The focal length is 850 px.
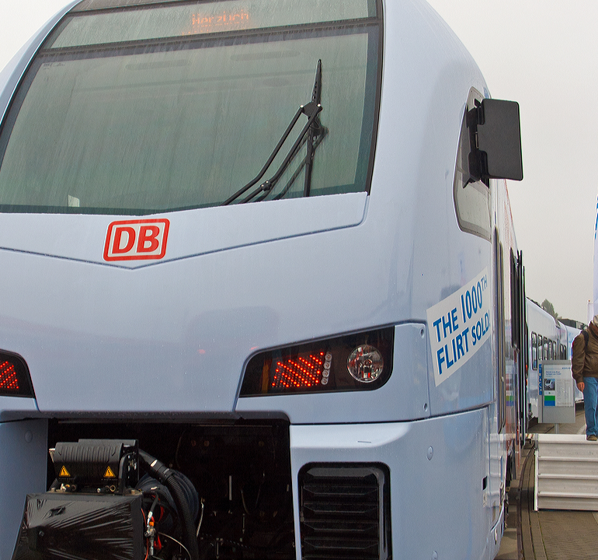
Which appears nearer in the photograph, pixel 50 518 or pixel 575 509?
pixel 50 518

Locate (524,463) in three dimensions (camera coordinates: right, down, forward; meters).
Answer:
(3.54, 2.89, 13.48)

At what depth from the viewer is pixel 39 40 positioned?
397 cm

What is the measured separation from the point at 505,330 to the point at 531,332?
9.65m

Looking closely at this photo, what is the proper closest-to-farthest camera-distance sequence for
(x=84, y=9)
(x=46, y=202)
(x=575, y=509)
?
(x=46, y=202) < (x=84, y=9) < (x=575, y=509)

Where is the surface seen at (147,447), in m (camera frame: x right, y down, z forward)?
(-0.63, 0.70, 3.50)

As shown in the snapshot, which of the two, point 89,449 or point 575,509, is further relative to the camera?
point 575,509

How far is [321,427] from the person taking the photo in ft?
9.53

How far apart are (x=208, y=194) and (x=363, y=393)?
100cm

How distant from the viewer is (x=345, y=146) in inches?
129

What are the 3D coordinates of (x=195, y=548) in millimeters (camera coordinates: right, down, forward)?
(-373, 966, 3015)

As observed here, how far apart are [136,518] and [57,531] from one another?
29cm

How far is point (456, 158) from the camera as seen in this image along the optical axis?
3.52 meters

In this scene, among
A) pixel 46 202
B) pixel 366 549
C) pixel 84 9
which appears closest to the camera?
pixel 366 549

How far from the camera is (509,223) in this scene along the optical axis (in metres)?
7.04

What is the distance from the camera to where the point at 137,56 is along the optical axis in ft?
12.4

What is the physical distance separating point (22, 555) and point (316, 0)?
2.58 m

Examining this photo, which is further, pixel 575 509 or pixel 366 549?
pixel 575 509

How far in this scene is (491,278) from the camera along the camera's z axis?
4231 millimetres

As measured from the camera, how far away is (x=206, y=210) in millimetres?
3159

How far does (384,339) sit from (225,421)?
2.52 ft

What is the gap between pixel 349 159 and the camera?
323cm

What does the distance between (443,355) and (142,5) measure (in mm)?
2205
